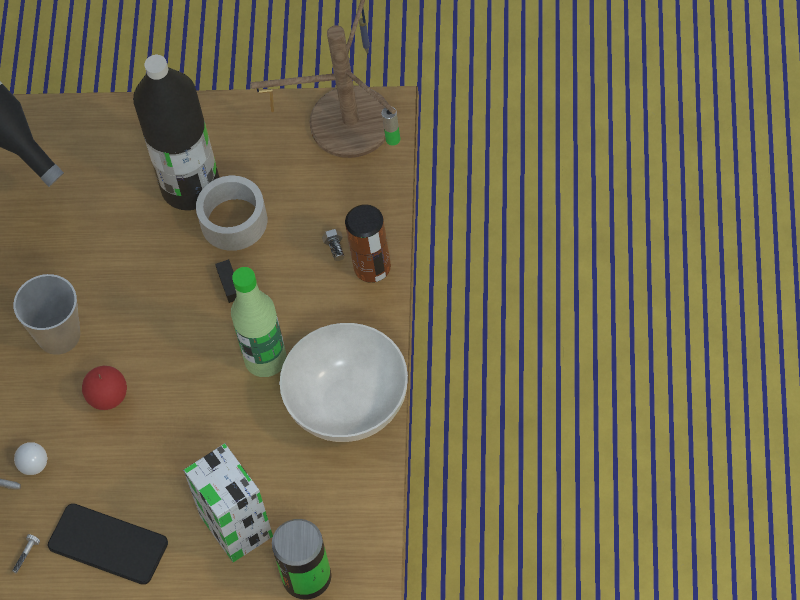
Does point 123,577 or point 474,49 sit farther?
point 474,49

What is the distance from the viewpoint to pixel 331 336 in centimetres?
351.1

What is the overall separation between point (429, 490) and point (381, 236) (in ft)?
2.350

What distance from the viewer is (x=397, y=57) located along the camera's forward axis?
4.519m

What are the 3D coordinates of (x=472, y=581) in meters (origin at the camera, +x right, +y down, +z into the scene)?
(0.115, 0.445, 4.019)

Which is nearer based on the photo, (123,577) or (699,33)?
(123,577)

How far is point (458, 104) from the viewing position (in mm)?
4460

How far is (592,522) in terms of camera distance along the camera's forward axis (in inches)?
159.53

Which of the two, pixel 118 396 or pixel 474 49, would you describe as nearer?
pixel 118 396

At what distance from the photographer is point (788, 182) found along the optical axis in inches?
170.46

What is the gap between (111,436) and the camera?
3516mm

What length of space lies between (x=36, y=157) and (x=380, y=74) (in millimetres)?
1039

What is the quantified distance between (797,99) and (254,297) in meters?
1.399

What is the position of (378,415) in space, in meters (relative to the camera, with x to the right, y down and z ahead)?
(-0.030, 0.159, 3.489)

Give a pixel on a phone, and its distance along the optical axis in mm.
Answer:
(108, 543), 3428 mm

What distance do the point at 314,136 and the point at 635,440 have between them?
797mm

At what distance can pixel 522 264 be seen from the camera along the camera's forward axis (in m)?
4.293

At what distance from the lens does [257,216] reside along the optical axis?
3.614 meters
